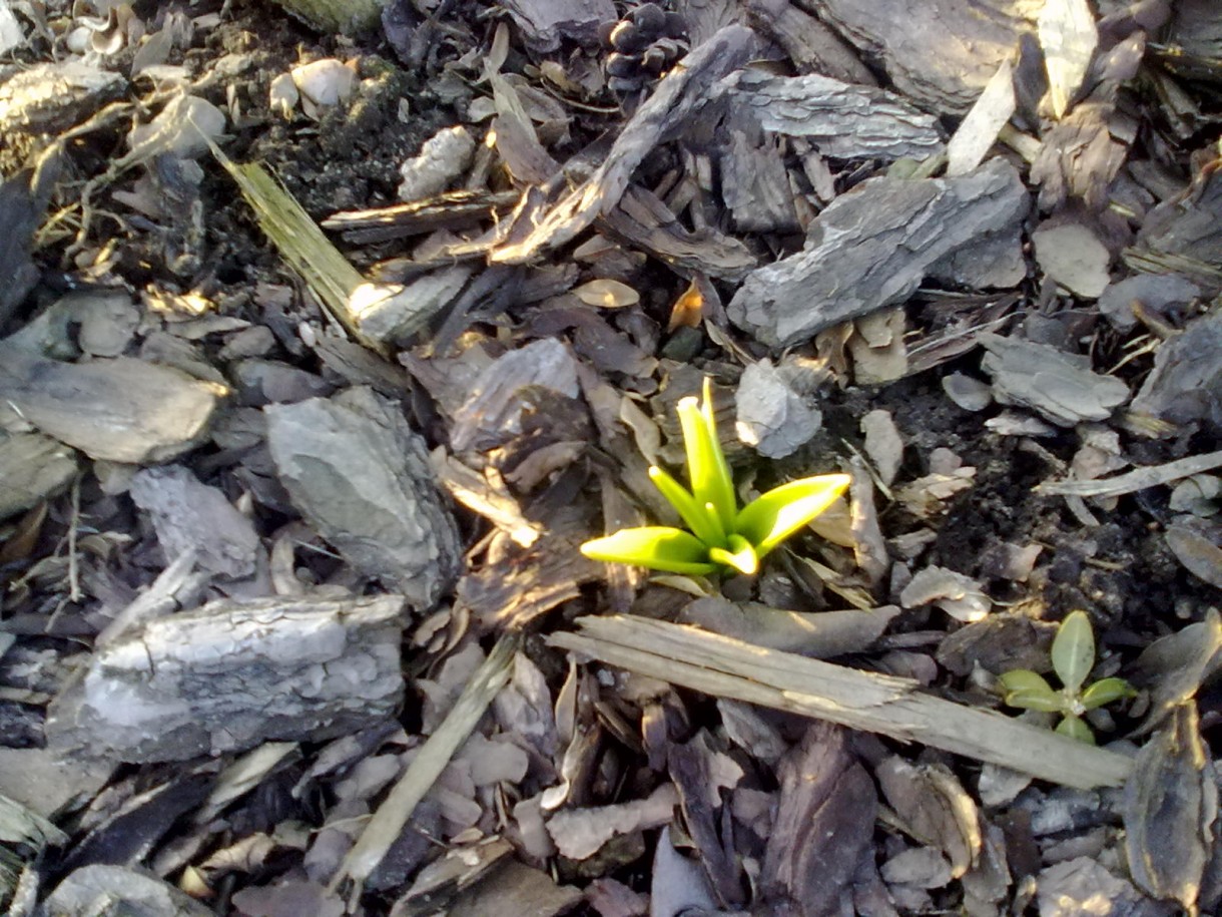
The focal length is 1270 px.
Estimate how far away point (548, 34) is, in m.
0.360
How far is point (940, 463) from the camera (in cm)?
31.7
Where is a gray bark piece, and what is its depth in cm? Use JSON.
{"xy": [236, 678], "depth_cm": 29.5}
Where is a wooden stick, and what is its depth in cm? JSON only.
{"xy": [837, 699], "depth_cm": 29.3}
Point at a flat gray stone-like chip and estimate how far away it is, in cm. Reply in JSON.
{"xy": [875, 250], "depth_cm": 32.6}
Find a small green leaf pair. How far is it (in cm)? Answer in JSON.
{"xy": [716, 510], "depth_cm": 30.3}
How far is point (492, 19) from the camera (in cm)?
36.8
